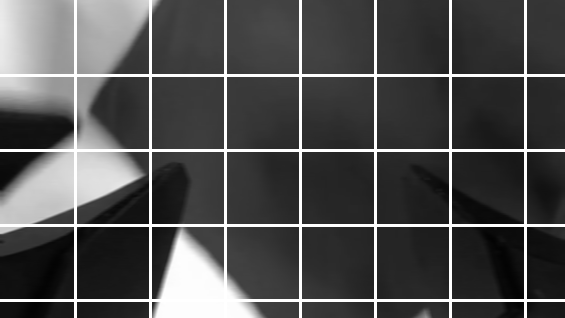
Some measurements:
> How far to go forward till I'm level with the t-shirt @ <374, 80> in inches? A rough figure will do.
2
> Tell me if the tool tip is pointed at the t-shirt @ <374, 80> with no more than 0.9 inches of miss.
no
